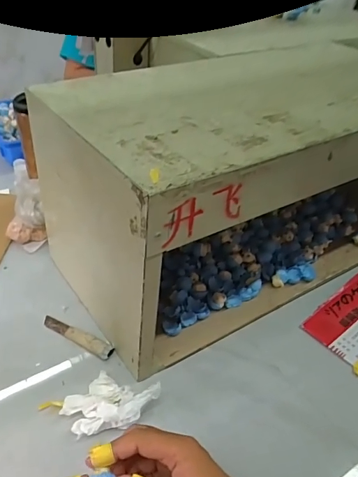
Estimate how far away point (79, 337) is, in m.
0.58
